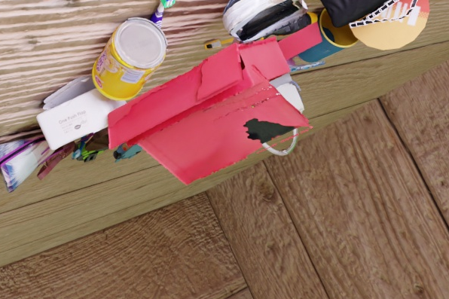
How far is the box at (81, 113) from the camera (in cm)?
96.0
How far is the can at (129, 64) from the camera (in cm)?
83.8
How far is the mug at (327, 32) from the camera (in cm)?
119.1
